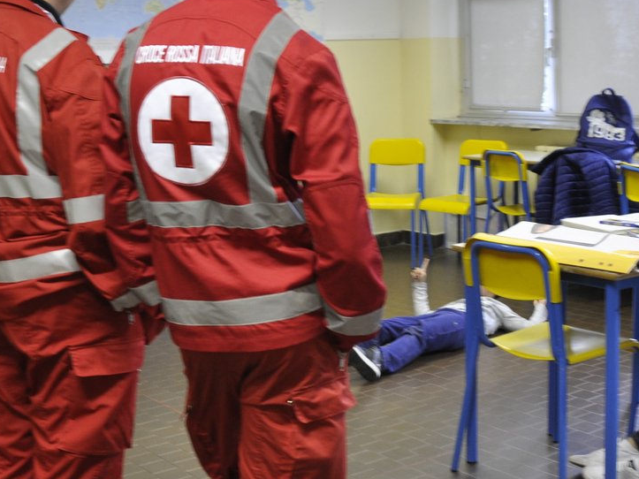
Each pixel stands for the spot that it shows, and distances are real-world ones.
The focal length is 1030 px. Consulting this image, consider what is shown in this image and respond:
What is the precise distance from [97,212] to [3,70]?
1.30ft

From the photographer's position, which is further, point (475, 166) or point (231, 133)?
point (475, 166)

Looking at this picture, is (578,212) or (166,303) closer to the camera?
(166,303)

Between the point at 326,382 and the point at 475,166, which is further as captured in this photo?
the point at 475,166

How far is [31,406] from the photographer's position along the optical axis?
2450 millimetres

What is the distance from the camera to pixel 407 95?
848cm

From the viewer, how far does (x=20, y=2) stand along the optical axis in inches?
95.6

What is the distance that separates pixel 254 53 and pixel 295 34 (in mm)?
91

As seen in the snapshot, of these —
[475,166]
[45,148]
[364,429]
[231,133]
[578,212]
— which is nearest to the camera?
[231,133]

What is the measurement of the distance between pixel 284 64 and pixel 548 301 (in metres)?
1.65

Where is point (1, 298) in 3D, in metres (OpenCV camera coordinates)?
(-0.73, 0.13, 2.36)

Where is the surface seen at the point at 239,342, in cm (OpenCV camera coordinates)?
(-16, 20, 201)

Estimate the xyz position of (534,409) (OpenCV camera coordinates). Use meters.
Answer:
(0.90, 0.72, 4.33)

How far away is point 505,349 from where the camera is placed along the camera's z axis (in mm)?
3539

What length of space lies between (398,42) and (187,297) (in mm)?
6668

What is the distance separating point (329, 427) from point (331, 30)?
6.27 metres

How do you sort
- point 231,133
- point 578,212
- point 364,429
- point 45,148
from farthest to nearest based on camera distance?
point 578,212 → point 364,429 → point 45,148 → point 231,133

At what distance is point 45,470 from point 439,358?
2959 millimetres

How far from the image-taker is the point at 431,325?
5059 mm

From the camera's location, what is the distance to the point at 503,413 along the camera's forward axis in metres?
4.30

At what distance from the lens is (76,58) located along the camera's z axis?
2.32m

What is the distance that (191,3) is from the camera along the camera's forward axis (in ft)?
6.81

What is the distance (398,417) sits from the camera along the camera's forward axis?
429 cm
